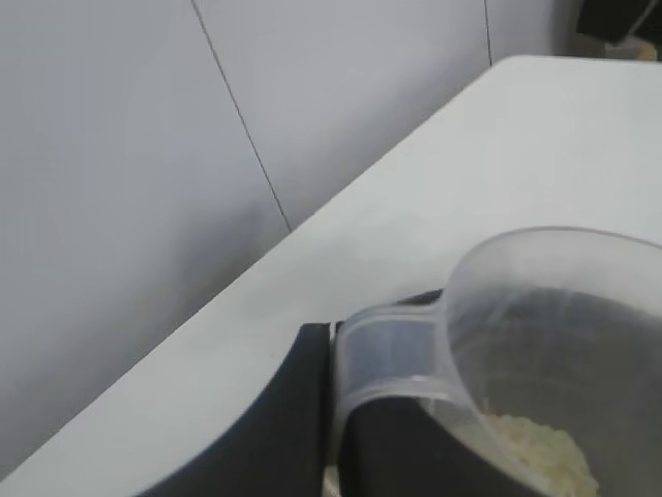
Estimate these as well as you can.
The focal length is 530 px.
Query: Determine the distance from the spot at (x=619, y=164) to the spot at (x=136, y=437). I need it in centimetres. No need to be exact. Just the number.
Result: 42
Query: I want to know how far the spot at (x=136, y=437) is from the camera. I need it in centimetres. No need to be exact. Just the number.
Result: 37
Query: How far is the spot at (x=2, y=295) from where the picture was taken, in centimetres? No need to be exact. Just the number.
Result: 40
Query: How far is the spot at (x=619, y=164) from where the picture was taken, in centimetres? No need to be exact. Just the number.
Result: 44
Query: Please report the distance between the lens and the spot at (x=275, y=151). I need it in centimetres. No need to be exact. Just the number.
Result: 55
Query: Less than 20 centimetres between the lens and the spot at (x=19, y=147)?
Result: No
